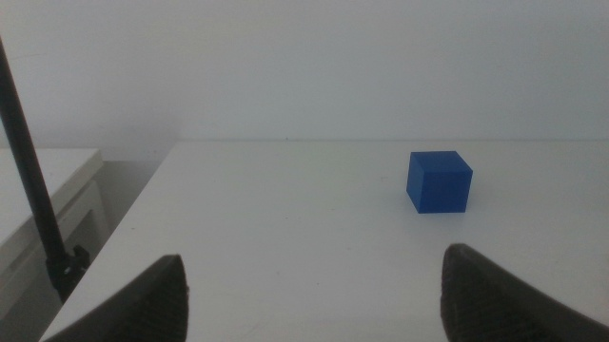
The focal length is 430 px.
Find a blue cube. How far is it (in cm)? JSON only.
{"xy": [441, 172], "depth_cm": 44.0}
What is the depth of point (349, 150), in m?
0.622
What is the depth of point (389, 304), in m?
0.349
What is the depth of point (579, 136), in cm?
63.7
